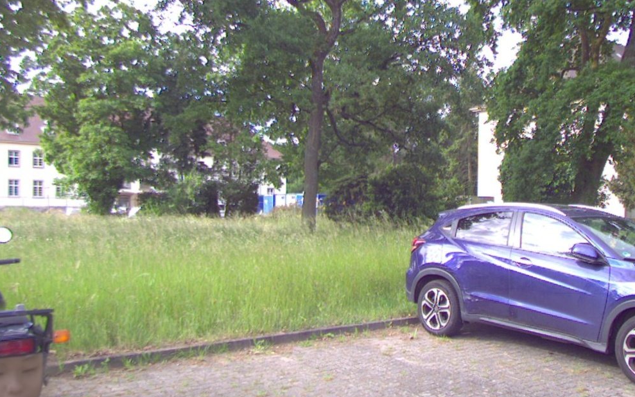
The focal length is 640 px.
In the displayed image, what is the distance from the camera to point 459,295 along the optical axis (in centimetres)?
731

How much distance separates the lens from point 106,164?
49154mm

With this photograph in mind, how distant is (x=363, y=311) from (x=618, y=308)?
333 cm

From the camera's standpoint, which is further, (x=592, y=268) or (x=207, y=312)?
(x=207, y=312)

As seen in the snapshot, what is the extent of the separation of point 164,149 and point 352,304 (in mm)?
40636

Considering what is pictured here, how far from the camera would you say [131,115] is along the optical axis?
52.3m

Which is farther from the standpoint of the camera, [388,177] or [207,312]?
[388,177]

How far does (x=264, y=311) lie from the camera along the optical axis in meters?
7.39

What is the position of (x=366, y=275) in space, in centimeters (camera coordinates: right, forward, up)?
(70, 897, -106)

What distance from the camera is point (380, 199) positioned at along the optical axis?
32.5 m

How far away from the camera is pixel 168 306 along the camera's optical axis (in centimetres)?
720

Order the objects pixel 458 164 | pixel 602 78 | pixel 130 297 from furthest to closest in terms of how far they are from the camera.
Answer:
pixel 458 164, pixel 602 78, pixel 130 297

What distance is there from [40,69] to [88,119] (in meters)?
5.13

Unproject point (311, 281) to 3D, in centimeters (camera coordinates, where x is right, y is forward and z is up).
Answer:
(-7, 825, -104)

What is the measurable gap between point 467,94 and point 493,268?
63.5 ft

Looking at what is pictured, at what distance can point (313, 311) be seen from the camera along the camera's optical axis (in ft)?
25.9

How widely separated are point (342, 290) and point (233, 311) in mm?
1793

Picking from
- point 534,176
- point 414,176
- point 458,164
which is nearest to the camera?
point 534,176

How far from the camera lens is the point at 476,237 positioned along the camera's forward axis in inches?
285

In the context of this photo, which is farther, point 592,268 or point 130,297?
point 130,297

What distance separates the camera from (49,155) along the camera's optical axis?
50.0 m

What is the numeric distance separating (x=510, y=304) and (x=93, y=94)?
1819 inches

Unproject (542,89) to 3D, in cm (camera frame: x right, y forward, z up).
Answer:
(1172, 3248, 542)
